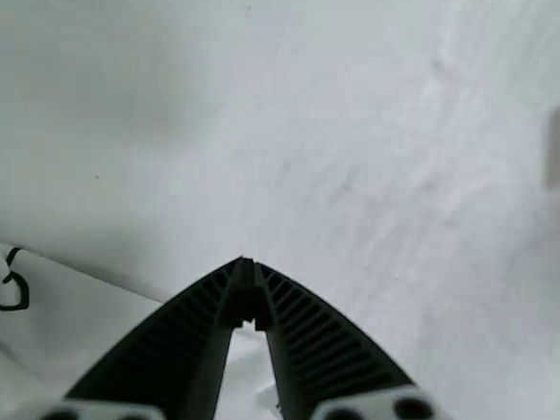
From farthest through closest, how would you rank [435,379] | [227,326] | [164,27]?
[435,379] > [164,27] > [227,326]

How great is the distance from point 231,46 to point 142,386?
111 millimetres

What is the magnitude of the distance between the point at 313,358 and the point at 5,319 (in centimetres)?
13.7

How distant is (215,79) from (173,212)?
0.053 m

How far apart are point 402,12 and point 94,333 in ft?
0.555

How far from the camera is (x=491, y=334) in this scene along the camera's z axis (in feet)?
0.601

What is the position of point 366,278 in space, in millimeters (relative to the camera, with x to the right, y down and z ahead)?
(35, 28, 176)

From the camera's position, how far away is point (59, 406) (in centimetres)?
7.4

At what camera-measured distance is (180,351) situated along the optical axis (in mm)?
92

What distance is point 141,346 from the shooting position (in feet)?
0.306

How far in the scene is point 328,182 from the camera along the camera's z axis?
16.3 cm

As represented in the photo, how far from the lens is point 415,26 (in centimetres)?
14.6

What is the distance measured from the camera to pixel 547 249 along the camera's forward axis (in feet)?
0.559

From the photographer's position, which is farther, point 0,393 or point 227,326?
point 0,393

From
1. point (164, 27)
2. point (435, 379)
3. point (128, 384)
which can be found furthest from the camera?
point (435, 379)

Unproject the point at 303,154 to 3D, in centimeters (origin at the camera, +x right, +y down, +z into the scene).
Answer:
(0.9, -2.1, 16.0)

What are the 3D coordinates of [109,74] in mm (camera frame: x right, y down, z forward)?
(-60, -47, 152)

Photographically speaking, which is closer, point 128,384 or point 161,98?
point 128,384

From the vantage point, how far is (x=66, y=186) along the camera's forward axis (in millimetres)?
166

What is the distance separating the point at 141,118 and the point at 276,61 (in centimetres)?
5.2

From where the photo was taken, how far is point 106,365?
87mm

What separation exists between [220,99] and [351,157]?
5.2 centimetres
